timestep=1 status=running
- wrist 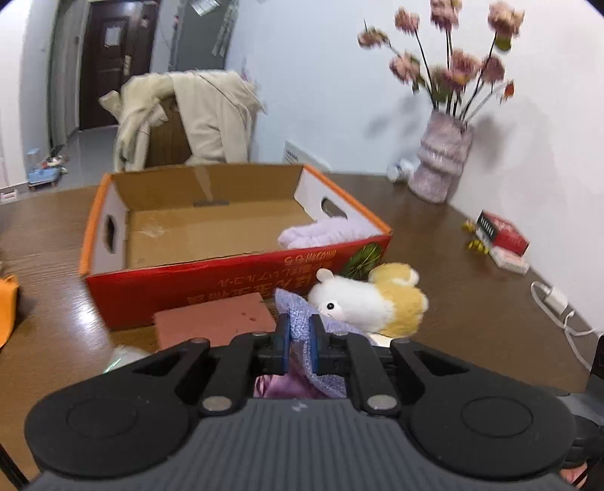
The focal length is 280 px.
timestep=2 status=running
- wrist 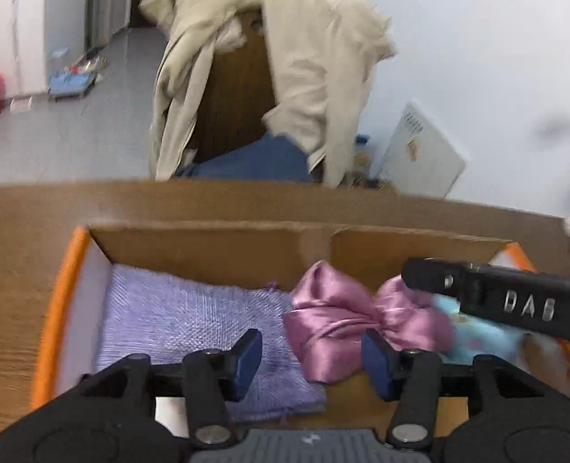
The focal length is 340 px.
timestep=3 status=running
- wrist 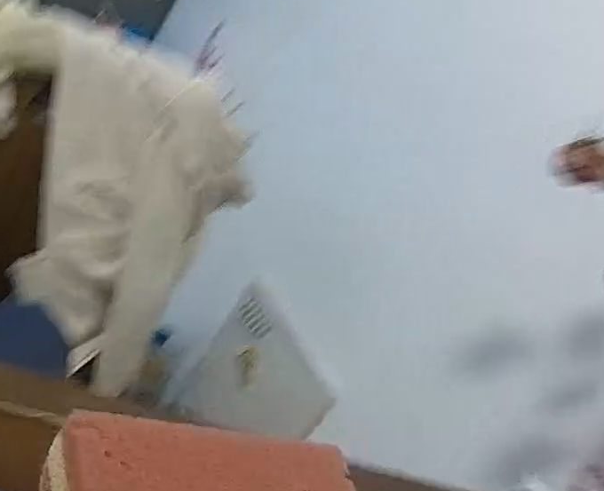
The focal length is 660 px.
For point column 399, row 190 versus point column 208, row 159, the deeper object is point column 399, row 190.
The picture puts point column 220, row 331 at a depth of 152 cm.
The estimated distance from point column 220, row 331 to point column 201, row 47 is 119 cm.
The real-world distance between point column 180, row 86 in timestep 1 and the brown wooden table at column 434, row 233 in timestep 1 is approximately 92 cm.
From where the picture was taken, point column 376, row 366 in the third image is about 114 cm away.
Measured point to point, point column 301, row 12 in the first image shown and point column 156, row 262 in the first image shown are 162 cm apart.
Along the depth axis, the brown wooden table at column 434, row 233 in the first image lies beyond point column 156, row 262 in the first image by 23 cm.
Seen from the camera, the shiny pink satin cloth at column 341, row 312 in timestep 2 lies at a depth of 19 cm.
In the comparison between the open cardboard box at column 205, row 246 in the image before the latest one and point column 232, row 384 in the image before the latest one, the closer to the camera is point column 232, row 384 in the image before the latest one.
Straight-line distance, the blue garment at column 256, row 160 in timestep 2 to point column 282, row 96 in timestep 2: 18 cm.
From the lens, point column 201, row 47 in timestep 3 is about 227 cm away.
